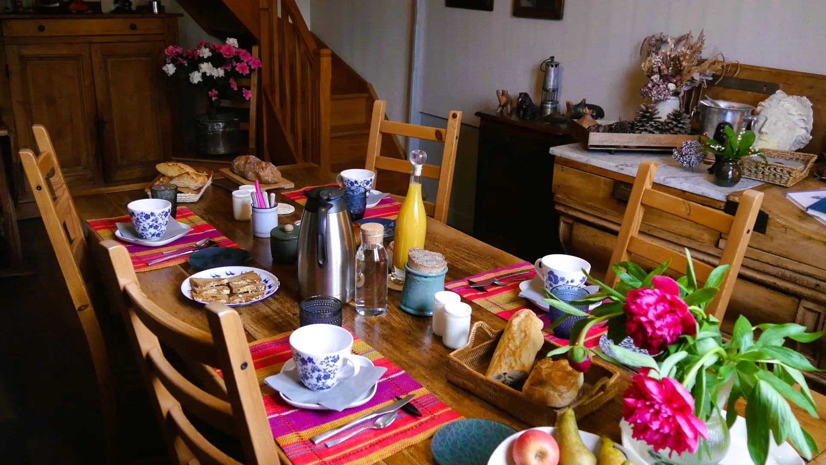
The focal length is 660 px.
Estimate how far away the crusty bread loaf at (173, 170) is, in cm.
224.0
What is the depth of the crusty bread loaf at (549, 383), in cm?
105.8
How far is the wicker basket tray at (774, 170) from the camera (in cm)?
226.2
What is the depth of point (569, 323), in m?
1.416
